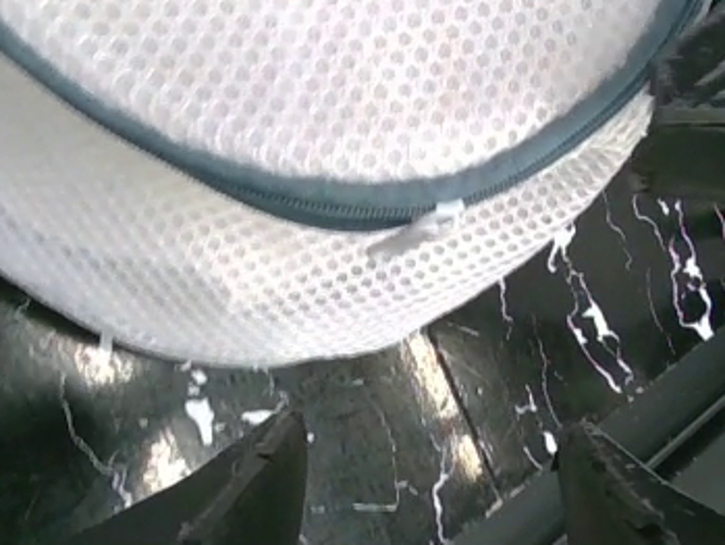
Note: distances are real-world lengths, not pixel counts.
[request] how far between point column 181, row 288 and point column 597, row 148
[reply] Roughly 9.4 cm
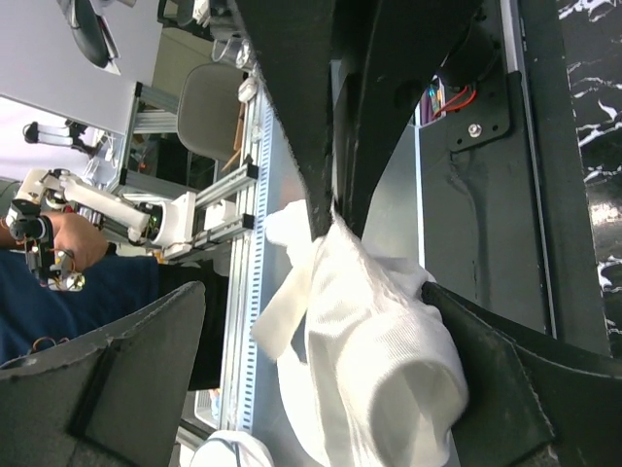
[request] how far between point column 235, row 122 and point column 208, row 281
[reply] Roughly 62.6 cm
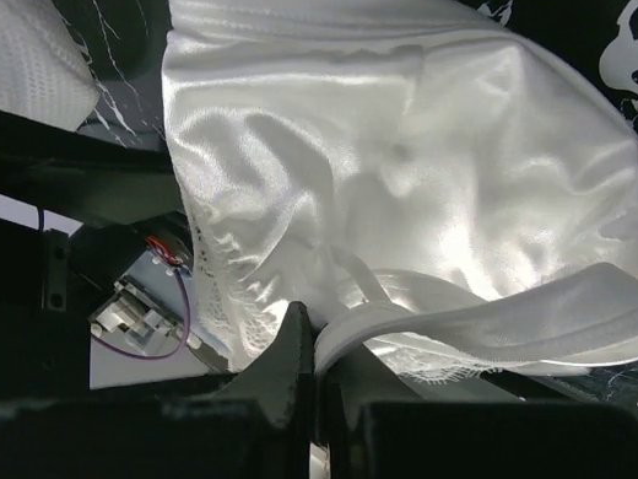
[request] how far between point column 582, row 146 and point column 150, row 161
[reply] Roughly 12.8 cm
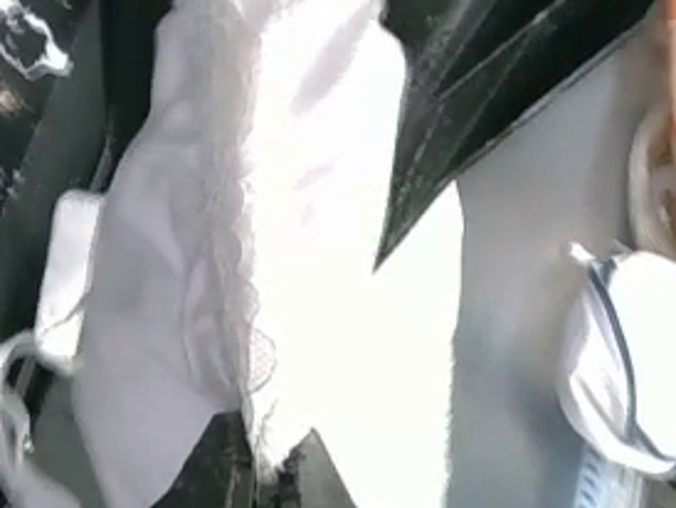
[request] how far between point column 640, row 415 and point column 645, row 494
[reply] Roughly 17.4 cm
